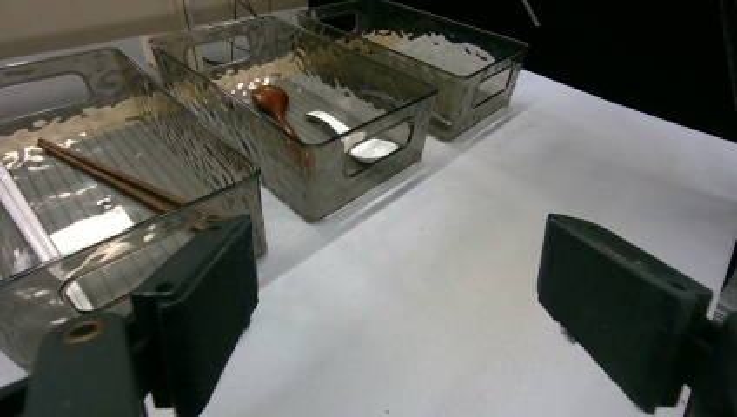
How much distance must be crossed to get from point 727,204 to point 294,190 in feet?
1.40

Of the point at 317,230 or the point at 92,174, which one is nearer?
the point at 317,230

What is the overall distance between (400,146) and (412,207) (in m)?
0.06

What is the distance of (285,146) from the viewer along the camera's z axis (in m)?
0.28

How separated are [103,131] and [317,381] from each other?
34.1 centimetres

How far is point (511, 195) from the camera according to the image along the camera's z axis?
360mm

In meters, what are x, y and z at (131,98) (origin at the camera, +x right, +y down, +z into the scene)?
(-0.242, -0.114, 0.385)

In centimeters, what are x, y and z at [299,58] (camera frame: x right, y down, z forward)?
(-8.3, -18.7, 46.7)

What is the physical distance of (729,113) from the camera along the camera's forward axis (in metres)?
0.54

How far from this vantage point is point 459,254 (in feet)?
0.98

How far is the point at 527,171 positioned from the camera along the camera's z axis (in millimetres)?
393

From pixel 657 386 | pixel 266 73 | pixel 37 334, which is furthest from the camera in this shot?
pixel 266 73

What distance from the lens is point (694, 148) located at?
455 mm

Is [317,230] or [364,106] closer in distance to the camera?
[317,230]

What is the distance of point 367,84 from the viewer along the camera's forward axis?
40.1 centimetres

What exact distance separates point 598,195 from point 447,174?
0.495ft

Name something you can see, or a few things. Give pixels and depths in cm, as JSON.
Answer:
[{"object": "white mat", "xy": [485, 174], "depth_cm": 38.2}]

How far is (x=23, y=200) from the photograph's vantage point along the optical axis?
11.63 inches
